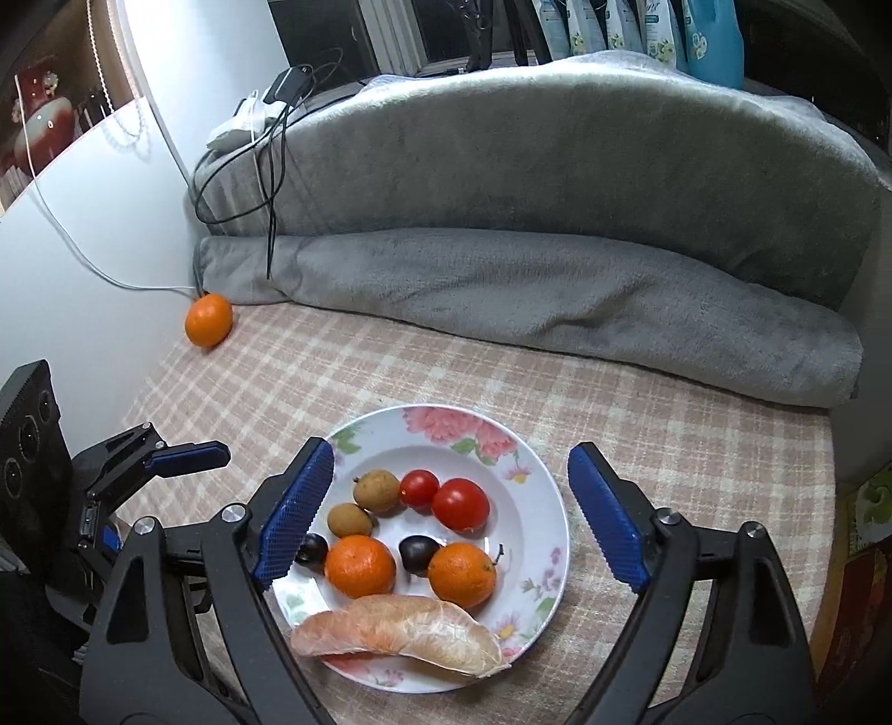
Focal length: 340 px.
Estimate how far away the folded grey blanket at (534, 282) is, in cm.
26.3
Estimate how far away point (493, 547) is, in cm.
17.1
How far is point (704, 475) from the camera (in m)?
0.168
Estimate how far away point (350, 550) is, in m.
0.161
